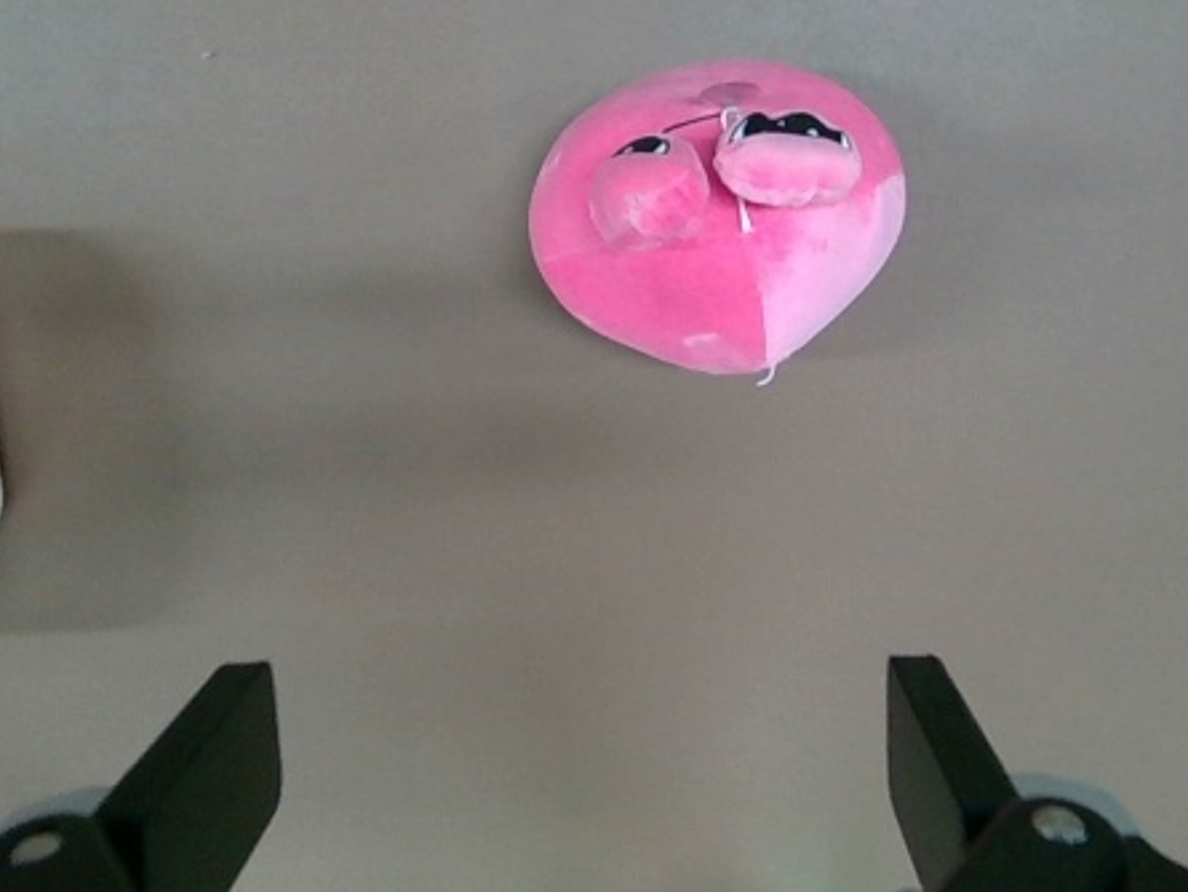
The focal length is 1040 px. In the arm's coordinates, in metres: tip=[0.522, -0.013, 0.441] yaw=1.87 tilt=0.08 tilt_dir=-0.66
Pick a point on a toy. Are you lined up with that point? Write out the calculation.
Toy: at (719, 201)
Where the gripper would land: (669, 316)
Gap right in the image ≈ 0.023 m
Gap up in the image ≈ 0.054 m
Image right, in the arm's axes = (cos(yaw), sin(yaw)) = (cos(1.87), sin(1.87)) = (-0.295, 0.956)
Image up, in the arm's axes = (-sin(yaw), cos(yaw)) = (-0.956, -0.295)
Move = gap right * image right + gap up * image up = 0.023 * (-0.295, 0.956) + 0.054 * (-0.956, -0.295) = (-0.058, 0.006) m
New position = tip + move = (0.522, -0.013) + (-0.058, 0.006) = (0.464, -0.007) m
Length of the move = sqrt((-0.058)^2 + 0.006^2) = 0.058 m
Lined up (within 0.02 m)? 0.058 >= 0.02, so no
